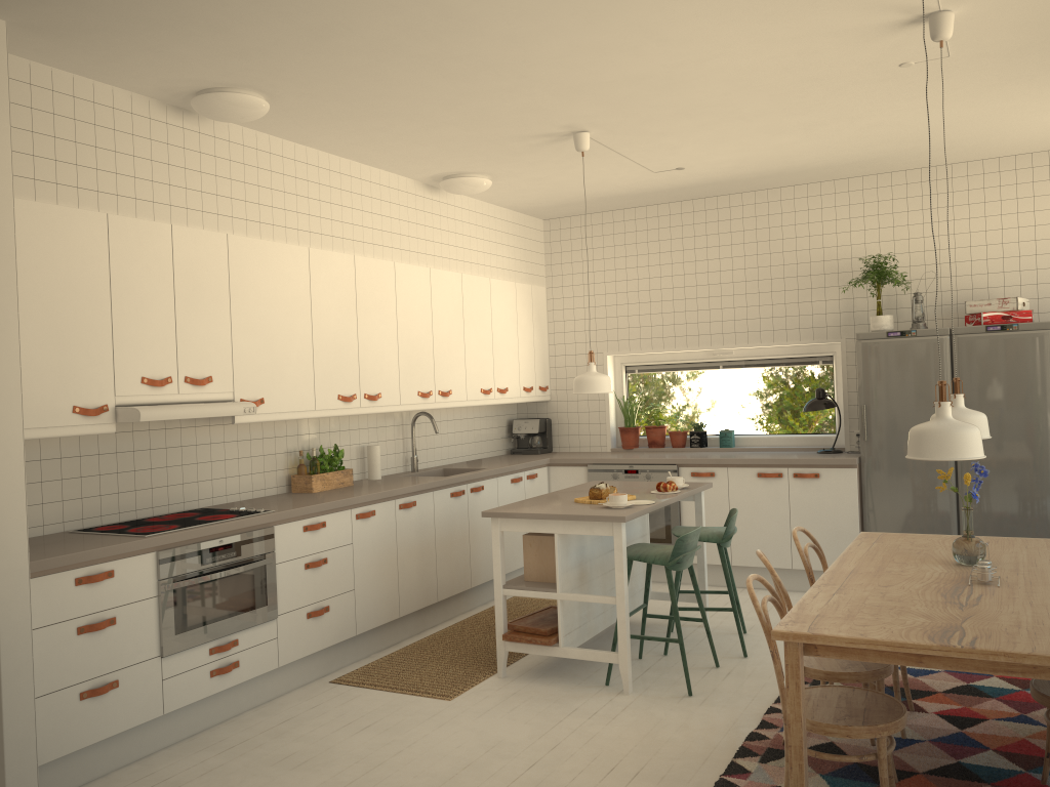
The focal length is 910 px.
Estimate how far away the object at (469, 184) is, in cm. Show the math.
Edges: (439, 185), (491, 185)
True size ≈ 34.7 cm
Size in the image = 491 − 439 = 52 px
Depth = focal length × true size ÷ size in the image = 910 × 34.7 ÷ 52 = 607.3 cm
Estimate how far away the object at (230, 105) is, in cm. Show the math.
Edges: (192, 98), (268, 111)
True size ≈ 36.2 cm
Size in the image = √((268 − 192)² + (111 − 98)²) = 77 px
Depth = focal length × true size ÷ size in the image = 910 × 36.2 ÷ 77 = 427.8 cm
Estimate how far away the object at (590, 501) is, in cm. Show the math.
Edges: (574, 500), (636, 498)
True size ≈ 33.2 cm
Size in the image = √((636 − 574)² + (500 − 498)²) = 62 px
Depth = focal length × true size ÷ size in the image = 910 × 33.2 ÷ 62 = 487.3 cm
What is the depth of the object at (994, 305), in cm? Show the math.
Edges: (965, 307), (1028, 302)
True size ≈ 41.2 cm
Size in the image = √((1028 − 965)² + (307 − 302)²) = 63 px
Depth = focal length × true size ÷ size in the image = 910 × 41.2 ÷ 63 = 595.1 cm
